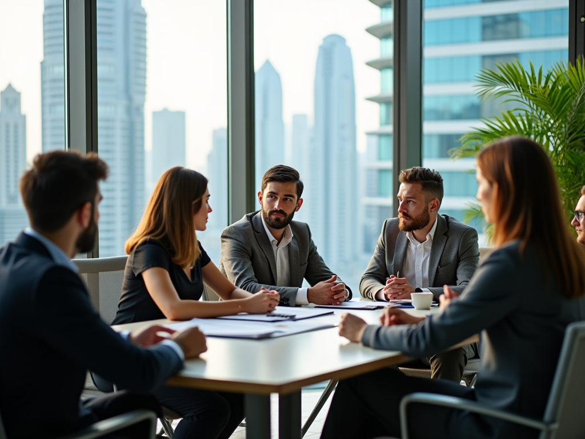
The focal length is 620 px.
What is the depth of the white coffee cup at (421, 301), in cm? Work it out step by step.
Edges: (410, 296), (433, 296)
True size ≈ 9.3 cm
Apparent size = 433 - 410 = 23 px
Distance from the camera = focal length × true size / apparent size = 620 × 9.3 / 23 = 250.7 cm
